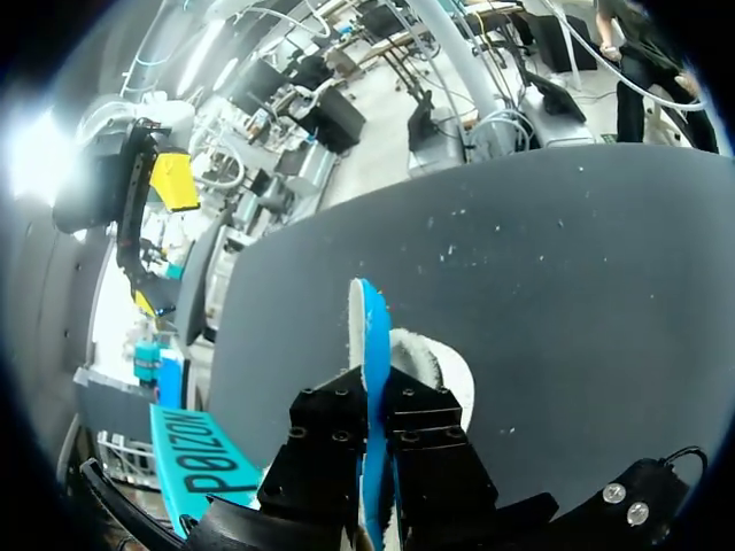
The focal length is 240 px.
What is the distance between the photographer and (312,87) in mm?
2961

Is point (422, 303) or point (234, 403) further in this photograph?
point (234, 403)

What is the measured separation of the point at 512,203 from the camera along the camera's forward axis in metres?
0.171

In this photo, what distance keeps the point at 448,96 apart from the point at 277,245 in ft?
2.245

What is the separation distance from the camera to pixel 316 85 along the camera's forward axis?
2930 millimetres

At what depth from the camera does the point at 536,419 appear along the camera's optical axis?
0.113 metres

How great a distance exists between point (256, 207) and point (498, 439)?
3.410 metres

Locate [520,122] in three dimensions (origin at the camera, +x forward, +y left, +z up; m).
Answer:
(0.670, -0.558, 0.637)

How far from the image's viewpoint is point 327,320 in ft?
0.838

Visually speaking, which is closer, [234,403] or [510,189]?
[510,189]

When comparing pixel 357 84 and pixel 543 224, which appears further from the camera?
pixel 357 84

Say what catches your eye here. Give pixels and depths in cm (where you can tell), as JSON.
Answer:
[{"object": "shoe", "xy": [435, 366], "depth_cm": 12.9}, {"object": "thin blue insole", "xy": [371, 344]}]

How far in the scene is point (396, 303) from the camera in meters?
0.210

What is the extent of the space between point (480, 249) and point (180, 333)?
4.582ft

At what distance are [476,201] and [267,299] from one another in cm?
32.9

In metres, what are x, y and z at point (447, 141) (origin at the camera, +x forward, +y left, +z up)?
(0.826, -0.276, 0.574)

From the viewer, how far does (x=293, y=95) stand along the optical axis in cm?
160.5

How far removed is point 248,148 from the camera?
1.579 m
